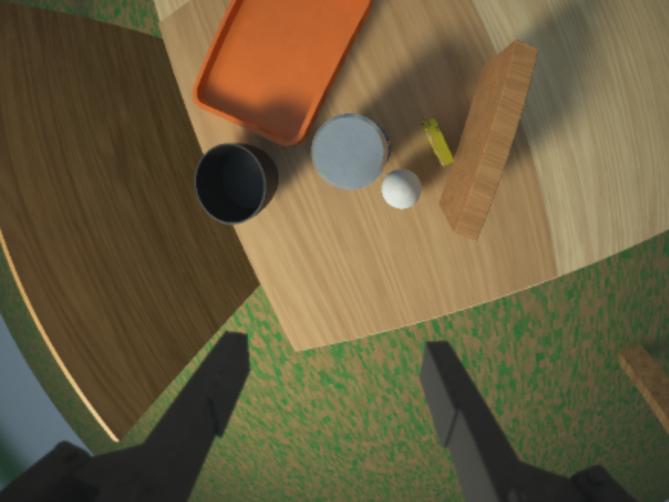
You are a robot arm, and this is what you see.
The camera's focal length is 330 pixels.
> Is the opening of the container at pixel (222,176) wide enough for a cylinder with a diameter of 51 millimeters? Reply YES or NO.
YES
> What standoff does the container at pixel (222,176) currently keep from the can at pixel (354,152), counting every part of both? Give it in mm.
~73 millimeters
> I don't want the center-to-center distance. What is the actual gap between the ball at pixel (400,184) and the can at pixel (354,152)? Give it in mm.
~9 millimeters
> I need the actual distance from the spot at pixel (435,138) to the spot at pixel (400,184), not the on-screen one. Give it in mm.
~67 millimeters
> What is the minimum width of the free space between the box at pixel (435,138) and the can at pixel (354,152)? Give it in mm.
~44 millimeters
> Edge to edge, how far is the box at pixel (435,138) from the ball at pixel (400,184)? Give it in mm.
~32 millimeters
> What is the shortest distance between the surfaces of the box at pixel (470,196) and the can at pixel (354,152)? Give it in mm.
~78 millimeters
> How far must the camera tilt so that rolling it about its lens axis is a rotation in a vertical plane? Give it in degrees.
~67 deg
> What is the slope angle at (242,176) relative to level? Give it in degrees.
~0 deg
